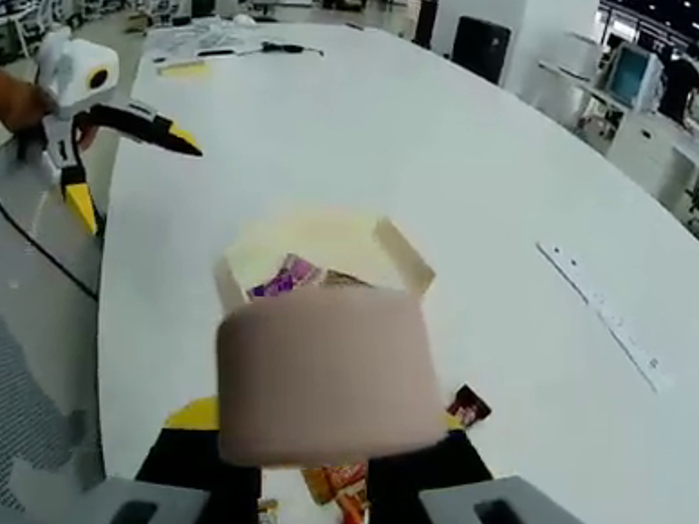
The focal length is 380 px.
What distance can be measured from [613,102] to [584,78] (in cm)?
38.4

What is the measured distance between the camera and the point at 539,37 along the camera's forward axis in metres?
2.33

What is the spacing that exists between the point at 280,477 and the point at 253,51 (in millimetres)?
1198

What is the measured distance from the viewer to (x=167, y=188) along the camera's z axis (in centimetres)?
48.9

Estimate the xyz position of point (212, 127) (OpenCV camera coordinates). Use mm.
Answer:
(-253, -248, 644)

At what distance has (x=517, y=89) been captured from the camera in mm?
2604

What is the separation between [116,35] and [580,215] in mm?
5968

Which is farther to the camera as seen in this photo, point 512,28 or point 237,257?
point 512,28

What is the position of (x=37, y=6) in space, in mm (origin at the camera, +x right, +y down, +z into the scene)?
(-4603, -3726, 3228)

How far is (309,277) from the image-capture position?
39.4 centimetres

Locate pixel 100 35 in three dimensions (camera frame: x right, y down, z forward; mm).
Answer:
(-3717, -3367, 4074)

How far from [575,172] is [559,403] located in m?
0.64

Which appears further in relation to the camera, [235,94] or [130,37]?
[130,37]

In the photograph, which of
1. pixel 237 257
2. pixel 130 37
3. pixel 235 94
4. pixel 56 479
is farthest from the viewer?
pixel 130 37

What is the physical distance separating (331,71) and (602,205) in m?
0.80

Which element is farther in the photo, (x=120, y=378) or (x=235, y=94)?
(x=235, y=94)

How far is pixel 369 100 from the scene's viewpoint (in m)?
0.86

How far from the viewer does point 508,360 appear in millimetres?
372

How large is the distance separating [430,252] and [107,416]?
1.327 ft

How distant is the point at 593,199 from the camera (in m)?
0.69

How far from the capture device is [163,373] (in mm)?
300

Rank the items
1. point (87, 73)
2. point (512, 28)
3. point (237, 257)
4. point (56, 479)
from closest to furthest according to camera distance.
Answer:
point (56, 479)
point (87, 73)
point (237, 257)
point (512, 28)

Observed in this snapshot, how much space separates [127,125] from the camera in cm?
35.1
